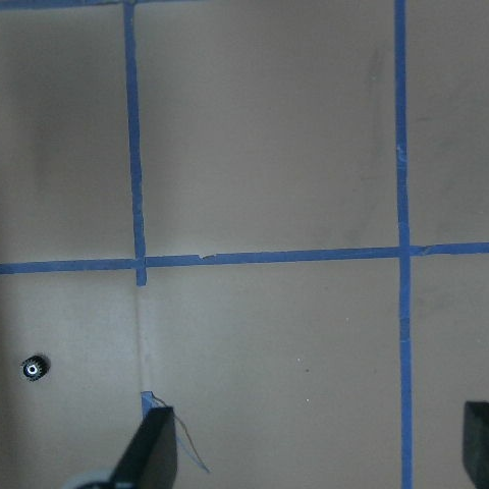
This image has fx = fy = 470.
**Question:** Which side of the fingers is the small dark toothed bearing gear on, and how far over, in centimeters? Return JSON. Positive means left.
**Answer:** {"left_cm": 24.3}

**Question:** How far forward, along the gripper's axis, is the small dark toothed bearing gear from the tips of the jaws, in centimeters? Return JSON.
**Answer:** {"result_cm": 27.4}

